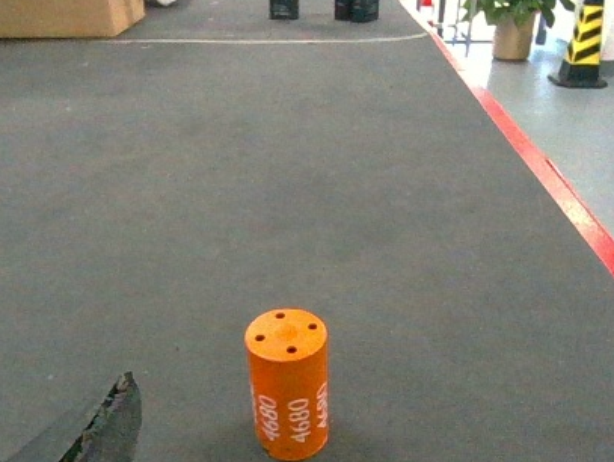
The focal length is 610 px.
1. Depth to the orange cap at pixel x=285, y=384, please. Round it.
31 centimeters
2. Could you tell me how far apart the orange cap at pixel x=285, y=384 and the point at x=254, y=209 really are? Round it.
36 centimeters
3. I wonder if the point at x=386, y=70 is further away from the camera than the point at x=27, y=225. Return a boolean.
true
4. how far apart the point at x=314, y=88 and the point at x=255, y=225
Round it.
50 centimeters
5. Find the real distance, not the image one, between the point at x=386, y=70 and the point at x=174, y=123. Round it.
44 centimeters
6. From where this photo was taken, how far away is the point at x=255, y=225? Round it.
61 centimeters
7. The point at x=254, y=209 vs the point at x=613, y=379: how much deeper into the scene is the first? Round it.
25 centimeters
